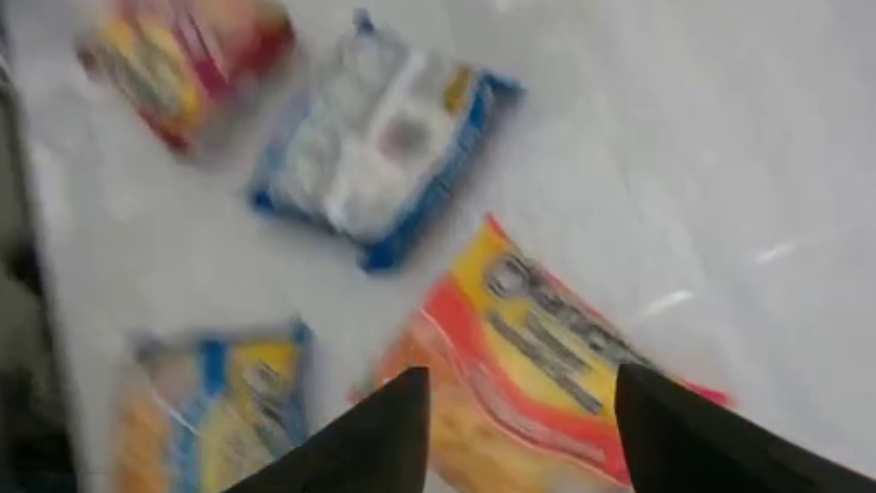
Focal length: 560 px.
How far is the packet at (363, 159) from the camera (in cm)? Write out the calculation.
Actual size ~ 11.1 cm
Endpoints: (320, 227), (431, 53)
Size in the image = sqrt((431 - 320)**2 + (227 - 53)**2) = 206 px
Depth = focal length * actual size / size in the image = 560 * 11.1 / 206 = 30.2 cm
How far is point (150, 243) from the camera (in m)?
0.37
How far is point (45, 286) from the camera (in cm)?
38.3
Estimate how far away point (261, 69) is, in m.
0.35
